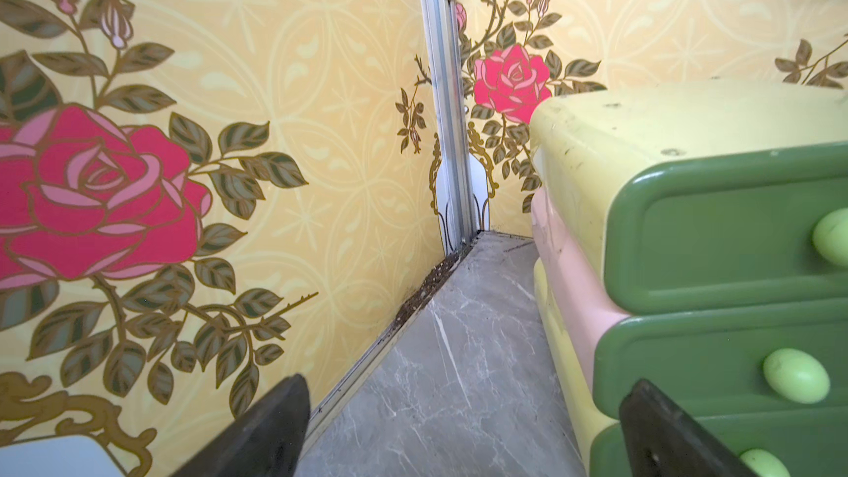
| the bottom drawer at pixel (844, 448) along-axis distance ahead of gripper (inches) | 2.0 |
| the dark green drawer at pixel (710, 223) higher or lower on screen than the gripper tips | higher |
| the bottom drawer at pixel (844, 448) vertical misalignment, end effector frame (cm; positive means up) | -11.9 |
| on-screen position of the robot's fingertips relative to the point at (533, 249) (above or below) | below |
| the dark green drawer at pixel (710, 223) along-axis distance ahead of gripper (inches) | 2.4 |
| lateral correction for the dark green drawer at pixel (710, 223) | right |
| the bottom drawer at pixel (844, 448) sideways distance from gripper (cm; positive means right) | 22.9 |
